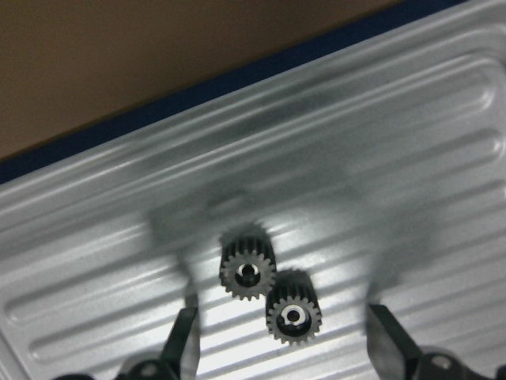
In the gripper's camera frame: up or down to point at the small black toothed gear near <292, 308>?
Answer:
Up
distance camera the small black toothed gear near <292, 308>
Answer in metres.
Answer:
0.143 m
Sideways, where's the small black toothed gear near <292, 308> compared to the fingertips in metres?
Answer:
Right 0.003 m
